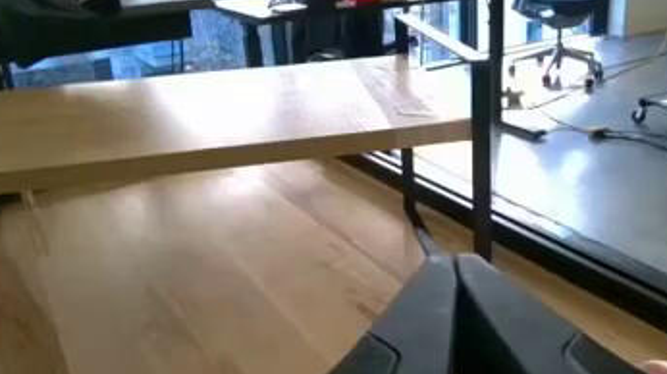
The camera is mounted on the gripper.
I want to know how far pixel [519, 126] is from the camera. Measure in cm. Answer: 340.0cm
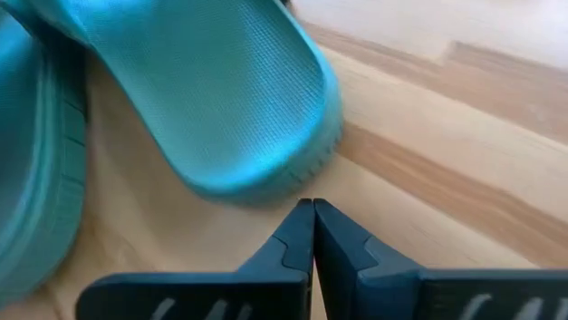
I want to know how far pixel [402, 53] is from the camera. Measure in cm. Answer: 13.7cm
